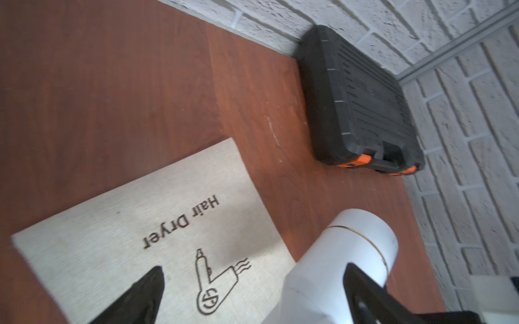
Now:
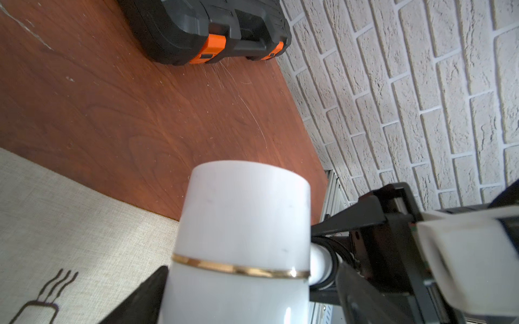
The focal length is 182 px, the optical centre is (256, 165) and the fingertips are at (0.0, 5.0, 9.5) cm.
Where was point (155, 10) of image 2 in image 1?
[335, 137]
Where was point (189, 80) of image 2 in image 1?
[331, 175]
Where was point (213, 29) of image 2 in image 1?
[365, 151]
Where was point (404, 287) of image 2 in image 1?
out of view
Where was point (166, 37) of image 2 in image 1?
[335, 151]
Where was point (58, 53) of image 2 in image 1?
[280, 148]
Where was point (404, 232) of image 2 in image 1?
out of view
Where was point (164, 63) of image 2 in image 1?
[322, 162]
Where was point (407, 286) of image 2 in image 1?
out of view
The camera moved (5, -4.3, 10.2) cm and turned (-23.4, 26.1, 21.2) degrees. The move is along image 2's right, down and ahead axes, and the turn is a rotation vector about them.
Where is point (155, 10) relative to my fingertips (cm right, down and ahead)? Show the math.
Match in image 1: (335, 137)
Lens distortion: small
Without the rotation = (335, 137) rotated by (23.4, -26.1, -21.2) degrees = (222, 41)
Shift in x = 222 - 155 = 67 px
Pixels from centre = 222 - 256 = -34 px
Depth = (focal length × move right - pixels from centre × move ahead) / shift = (182 × 5 - (-34) × 10.2) / 67 = (910 - (-346.8)) / 67 = 1256.8 / 67 = 18.8 cm
Right of the camera ≈ -10.4 cm
Down from the camera ≈ -15.1 cm
From the fingertips = (right, down, depth) - fingertips = (-10.4, -15.1, 18.8) - (0.0, 5.0, 9.5) = (-10.4, -20.1, 9.3) cm
Between the fingers? no
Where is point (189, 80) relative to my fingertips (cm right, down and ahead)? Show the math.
Match in image 1: (331, 175)
Lens distortion: small
Without the rotation = (331, 175) rotated by (23.4, -26.1, -21.2) degrees = (232, 87)
Shift in x = 232 - 189 = 43 px
Pixels from centre = 232 - 256 = -24 px
Depth = (focal length × move right - pixels from centre × move ahead) / shift = (182 × 5 - (-24) × 10.2) / 43 = (910 - (-244.8)) / 43 = 1154.8 / 43 = 26.9 cm
Right of the camera ≈ -9.9 cm
Down from the camera ≈ -11.9 cm
From the fingertips = (right, down, depth) - fingertips = (-9.9, -11.9, 26.9) - (0.0, 5.0, 9.5) = (-9.9, -16.9, 17.4) cm
Between the fingers? no
